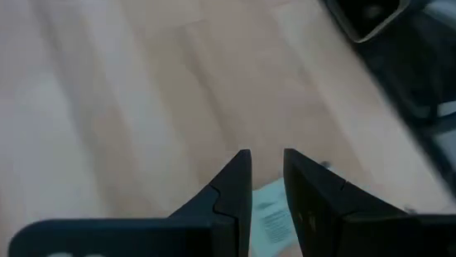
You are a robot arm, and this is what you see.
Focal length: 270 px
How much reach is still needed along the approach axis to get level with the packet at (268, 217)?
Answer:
1.4 centimetres in the pointing direction.
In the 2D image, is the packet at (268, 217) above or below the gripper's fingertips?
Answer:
The packet at (268, 217) appears below the gripper's fingertips in the 2D image.
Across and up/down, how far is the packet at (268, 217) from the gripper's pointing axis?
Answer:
Shift 0.4 centimetres right and 4.3 centimetres down.
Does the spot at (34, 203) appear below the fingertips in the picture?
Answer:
Yes.
